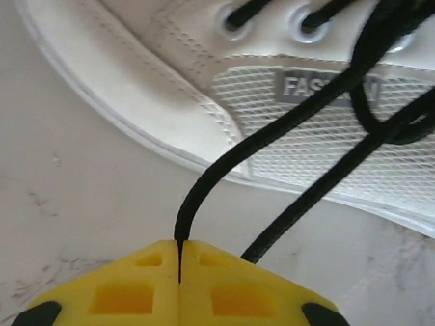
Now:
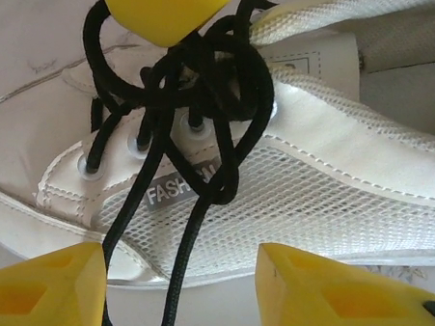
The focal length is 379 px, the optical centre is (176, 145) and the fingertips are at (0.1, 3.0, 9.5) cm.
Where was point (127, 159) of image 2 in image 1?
[281, 34]
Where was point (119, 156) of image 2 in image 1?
[272, 26]
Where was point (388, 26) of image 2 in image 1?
out of view
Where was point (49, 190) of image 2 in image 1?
[167, 26]
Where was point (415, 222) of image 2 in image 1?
out of view
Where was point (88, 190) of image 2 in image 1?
[216, 47]
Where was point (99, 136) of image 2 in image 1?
out of view
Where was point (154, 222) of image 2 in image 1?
[275, 114]
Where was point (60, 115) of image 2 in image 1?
out of view
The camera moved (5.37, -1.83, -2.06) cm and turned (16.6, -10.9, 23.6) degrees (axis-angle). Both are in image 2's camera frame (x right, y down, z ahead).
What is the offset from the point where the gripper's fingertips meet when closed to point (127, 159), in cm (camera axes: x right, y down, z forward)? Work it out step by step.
Same point in image 1: (281, 34)
Lens distortion: small
Corrected for the turn = (281, 34) rotated by (-16.6, 10.9, -23.6) degrees = (321, 94)
Parallax in x = 321 - 127 = 194 px
Pixels from centre = 321 - 176 = 145 px
Depth = (focal length · move right - pixels from centre · move ahead) / parallax = (379 · 5.37 - 145 · (-2.06)) / 194 = (2035.23 - (-298.7)) / 194 = 2333.93 / 194 = 12.0 cm
Right of the camera = (x - centre x) · depth / focal length = (127 - 176) · 12.0 / 379 = -1.6 cm
Down from the camera = (y - centre y) · depth / focal length = (159 - 145) · 12.0 / 379 = 0.4 cm
Offset = (right, down, depth) - fingertips = (-1.6, 0.4, 12.0) - (0.1, 3.0, 9.5) = (-1.7, -2.6, 2.5) cm
Between the fingers? no
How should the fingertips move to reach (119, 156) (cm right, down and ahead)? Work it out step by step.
Same point in image 1: (272, 26)
Lens distortion: small
Corrected for the turn = (272, 26) rotated by (-16.6, 10.9, -23.6) degrees = (308, 91)
Parallax in x = 308 - 119 = 189 px
Pixels from centre = 308 - 176 = 132 px
Depth = (focal length · move right - pixels from centre · move ahead) / parallax = (379 · 5.37 - 132 · (-2.06)) / 189 = (2035.23 - (-271.92)) / 189 = 2307.15 / 189 = 12.2 cm
Right of the camera = (x - centre x) · depth / focal length = (119 - 176) · 12.2 / 379 = -1.8 cm
Down from the camera = (y - centre y) · depth / focal length = (156 - 145) · 12.2 / 379 = 0.4 cm
Offset = (right, down, depth) - fingertips = (-1.8, 0.4, 12.2) - (0.1, 3.0, 9.5) = (-1.9, -2.6, 2.7) cm
Between the fingers? no
